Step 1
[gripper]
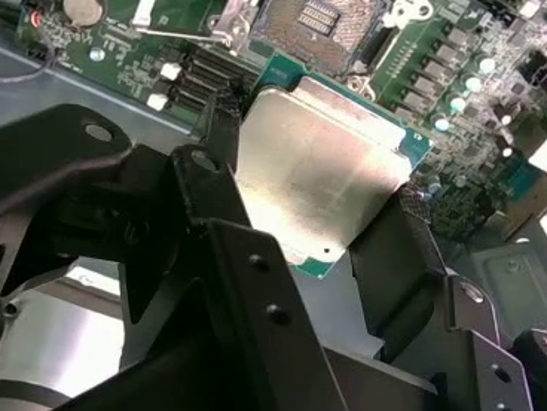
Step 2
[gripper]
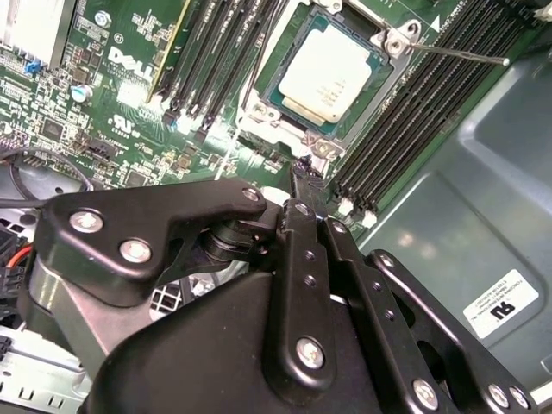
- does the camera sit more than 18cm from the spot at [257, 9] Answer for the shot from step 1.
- Yes
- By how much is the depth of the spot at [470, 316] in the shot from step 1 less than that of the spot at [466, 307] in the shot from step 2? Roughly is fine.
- 4cm
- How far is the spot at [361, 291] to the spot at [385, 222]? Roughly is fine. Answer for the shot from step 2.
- 16cm
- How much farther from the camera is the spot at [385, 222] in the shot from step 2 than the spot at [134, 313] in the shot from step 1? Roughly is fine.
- 14cm
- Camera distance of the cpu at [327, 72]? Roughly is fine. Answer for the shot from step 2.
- 19cm
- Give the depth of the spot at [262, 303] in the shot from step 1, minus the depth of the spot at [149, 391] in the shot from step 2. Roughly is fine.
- 3cm
